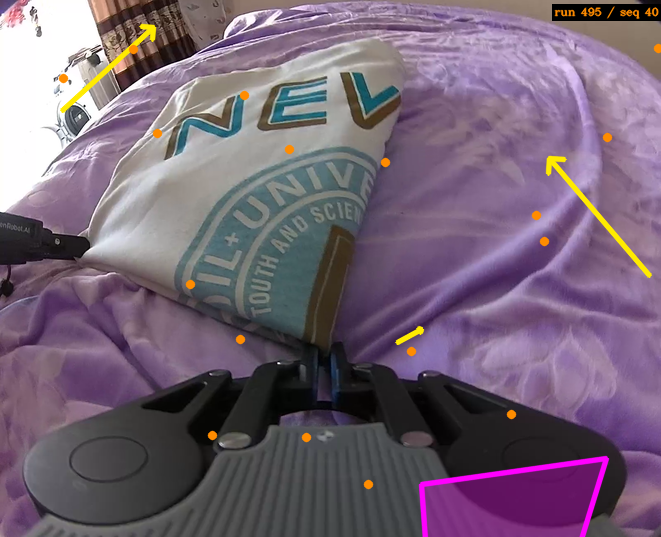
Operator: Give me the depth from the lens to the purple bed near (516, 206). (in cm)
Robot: 16.3 centimetres.
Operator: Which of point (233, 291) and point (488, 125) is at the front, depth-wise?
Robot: Point (233, 291).
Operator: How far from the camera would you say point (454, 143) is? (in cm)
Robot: 22.1 centimetres.
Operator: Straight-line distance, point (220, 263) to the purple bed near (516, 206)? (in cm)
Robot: 17.7 centimetres.
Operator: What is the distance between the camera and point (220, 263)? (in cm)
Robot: 15.4 centimetres.
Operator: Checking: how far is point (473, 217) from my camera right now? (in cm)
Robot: 16.4 centimetres.
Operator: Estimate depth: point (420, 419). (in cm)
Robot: 6.3 centimetres.
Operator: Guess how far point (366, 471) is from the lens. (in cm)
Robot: 4.7 centimetres.
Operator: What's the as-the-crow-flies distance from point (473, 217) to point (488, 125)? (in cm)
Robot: 14.0 centimetres.
